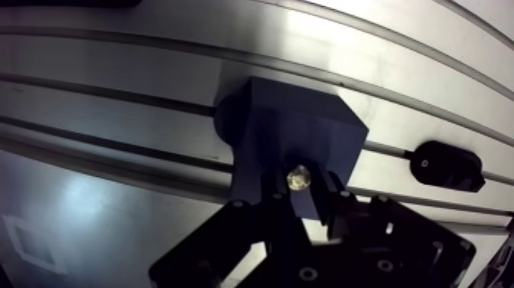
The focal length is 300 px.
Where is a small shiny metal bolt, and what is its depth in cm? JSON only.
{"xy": [298, 178], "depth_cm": 17.5}
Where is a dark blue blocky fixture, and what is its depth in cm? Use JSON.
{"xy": [306, 130], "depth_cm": 17.0}
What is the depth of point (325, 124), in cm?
16.9
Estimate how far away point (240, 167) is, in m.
0.183
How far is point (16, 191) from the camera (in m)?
0.271
